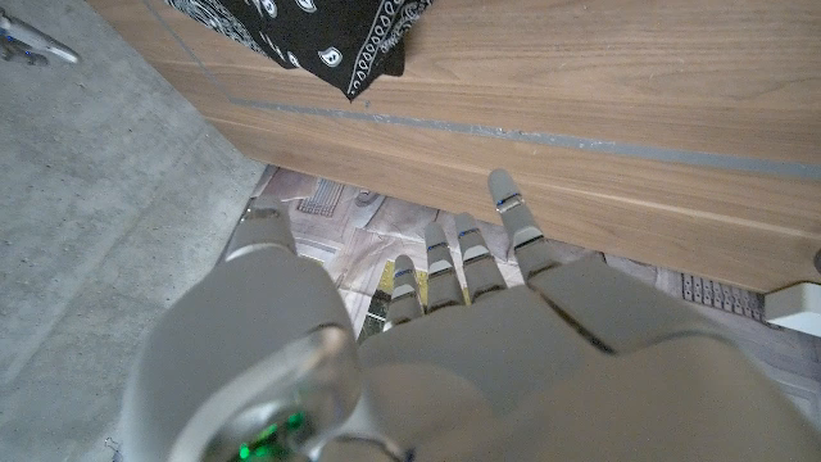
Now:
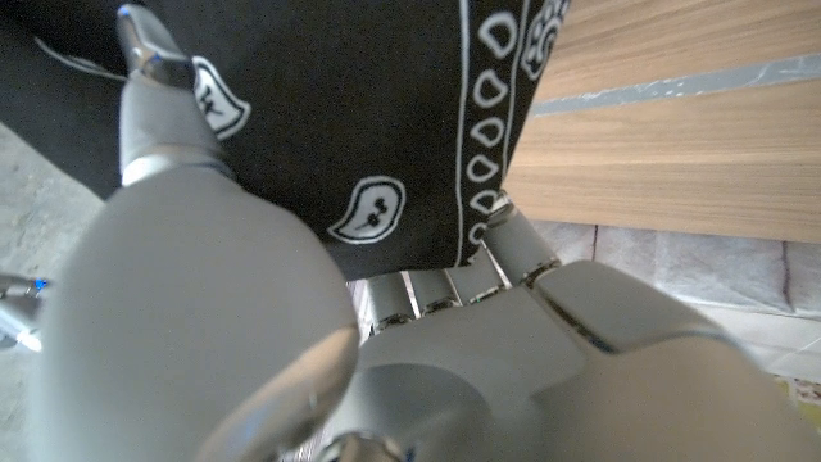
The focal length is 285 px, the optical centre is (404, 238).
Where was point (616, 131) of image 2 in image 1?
[432, 143]
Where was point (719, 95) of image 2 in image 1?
[463, 134]
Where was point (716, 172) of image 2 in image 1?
[476, 178]
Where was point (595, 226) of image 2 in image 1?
[438, 210]
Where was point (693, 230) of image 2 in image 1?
[479, 217]
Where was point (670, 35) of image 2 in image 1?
[439, 100]
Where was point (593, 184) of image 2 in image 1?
[430, 176]
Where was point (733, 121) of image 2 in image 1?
[471, 149]
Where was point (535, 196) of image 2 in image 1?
[403, 181]
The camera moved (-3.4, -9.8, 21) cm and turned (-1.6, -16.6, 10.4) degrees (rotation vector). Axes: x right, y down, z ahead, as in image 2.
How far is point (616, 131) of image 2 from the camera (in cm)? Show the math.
Match in image 1: (432, 143)
Lens distortion: small, but non-square pixels can throw off triangulation
Depth by eye ≈ 26.6 cm
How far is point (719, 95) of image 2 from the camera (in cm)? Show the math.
Match in image 1: (463, 134)
Lens distortion: small, but non-square pixels can throw off triangulation
Depth by eye ≈ 20.6 cm
